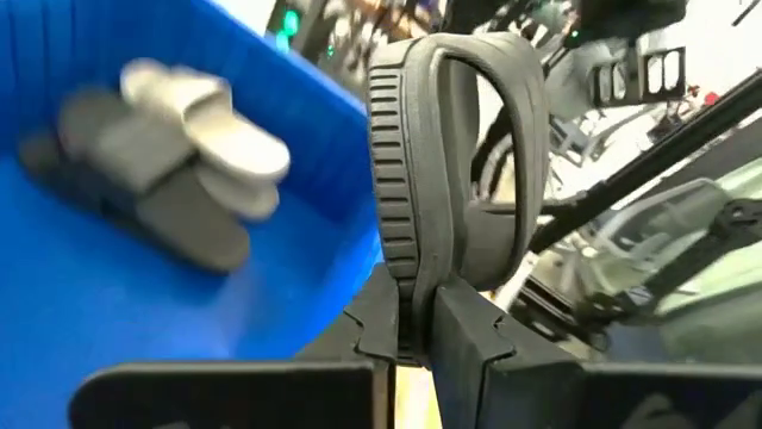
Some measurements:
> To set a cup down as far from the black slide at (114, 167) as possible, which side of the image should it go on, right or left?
right
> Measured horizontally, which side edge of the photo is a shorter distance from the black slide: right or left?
left
